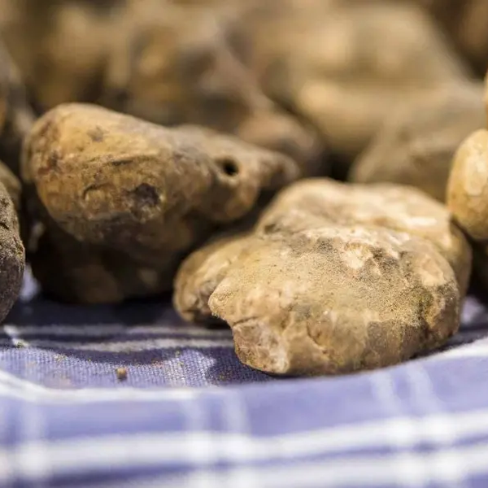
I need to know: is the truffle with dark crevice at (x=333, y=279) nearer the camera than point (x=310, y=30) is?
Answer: Yes
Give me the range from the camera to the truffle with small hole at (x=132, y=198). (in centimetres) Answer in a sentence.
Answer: The camera sees the truffle with small hole at (x=132, y=198) at a depth of 20.2 centimetres.
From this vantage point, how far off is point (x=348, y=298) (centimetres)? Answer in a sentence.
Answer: From the viewpoint of this photo, point (x=348, y=298) is 18.6 centimetres away.
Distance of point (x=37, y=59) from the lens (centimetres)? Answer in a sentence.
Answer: The photo places point (x=37, y=59) at a depth of 27.1 centimetres.
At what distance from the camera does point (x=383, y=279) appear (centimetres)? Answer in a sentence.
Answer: From the viewpoint of this photo, point (x=383, y=279) is 19.3 centimetres away.
